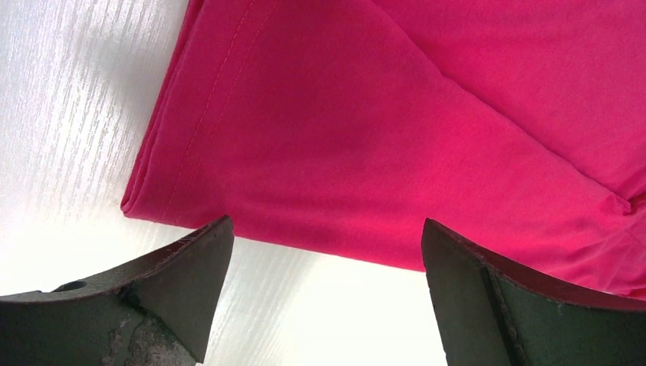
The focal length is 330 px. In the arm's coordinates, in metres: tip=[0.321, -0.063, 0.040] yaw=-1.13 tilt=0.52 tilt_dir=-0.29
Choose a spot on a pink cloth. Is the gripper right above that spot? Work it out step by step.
Pink cloth: pixel (359, 117)
Spot straight below the gripper: (305, 191)
Gap right in the image: about 0.029 m
Gap up in the image: about 0.038 m
Image right, in the arm's axes = (cos(yaw), sin(yaw)) = (cos(-1.13), sin(-1.13)) = (0.427, -0.904)
Image up, in the arm's axes = (-sin(yaw), cos(yaw)) = (0.904, 0.427)
Move = gap right * image right + gap up * image up = 0.029 * (0.427, -0.904) + 0.038 * (0.904, 0.427) = (0.047, -0.010) m
Goal = tip + move = (0.321, -0.063) + (0.047, -0.010) = (0.368, -0.073) m
Length of the move = sqrt(0.047^2 + (-0.010)^2) = 0.048 m
Lined up (within 0.02 m)? 0.048 >= 0.02, so no
